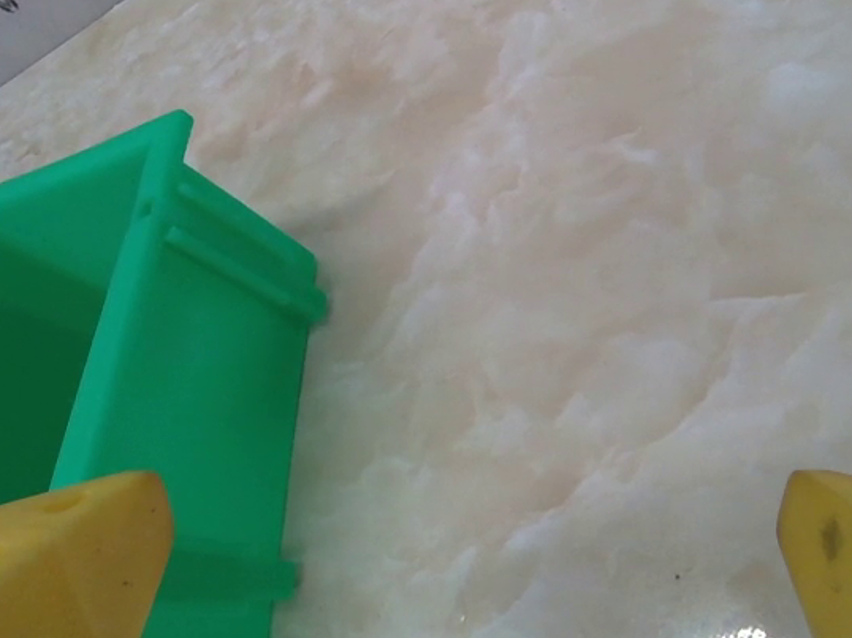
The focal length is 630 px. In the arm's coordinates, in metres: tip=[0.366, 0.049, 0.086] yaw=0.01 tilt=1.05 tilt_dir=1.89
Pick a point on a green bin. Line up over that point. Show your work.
Green bin: pixel (186, 356)
Going straight down, the gripper lands at: (618, 549)
Offset right in the image ≈ -0.095 m
Offset up in the image ≈ 0.047 m
Image right, in the arm's axes = (cos(yaw), sin(yaw)) = (cos(0.01), sin(0.01)) = (1.000, 0.010)
Image up, in the arm's axes = (-sin(yaw), cos(yaw)) = (-0.010, 1.000)
Move = offset right × image right + offset up × image up = -0.095 × (1.000, 0.010) + 0.047 × (-0.010, 1.000) = (-0.095, 0.046) m
New position = tip + move = (0.366, 0.049) + (-0.095, 0.046) = (0.271, 0.095) m
Length of the move = √((-0.095)² + 0.046²) = 0.106 m
Lined up before moving (within 0.02 m)? 0.106 ≥ 0.02, so no
